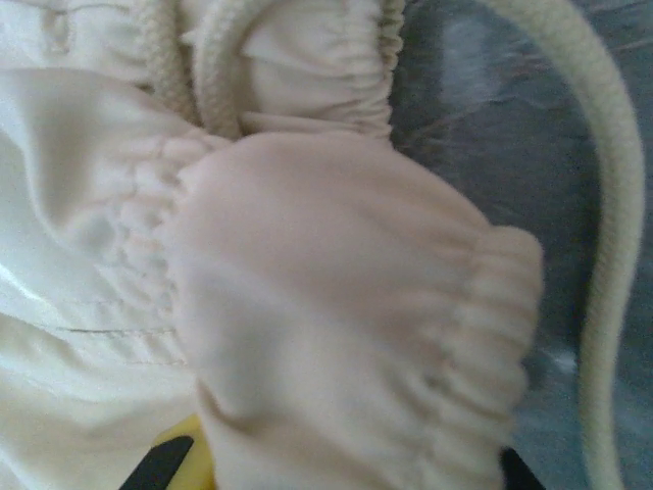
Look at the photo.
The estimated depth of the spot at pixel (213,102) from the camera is 0.084 m.
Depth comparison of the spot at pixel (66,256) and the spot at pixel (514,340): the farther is the spot at pixel (66,256).
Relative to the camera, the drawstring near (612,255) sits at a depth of 0.069 m.
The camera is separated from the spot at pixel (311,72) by 0.081 m.
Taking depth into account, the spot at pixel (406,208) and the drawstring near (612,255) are 0.037 m apart.
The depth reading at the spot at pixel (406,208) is 0.071 m.
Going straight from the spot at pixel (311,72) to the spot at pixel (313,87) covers 0.003 m.
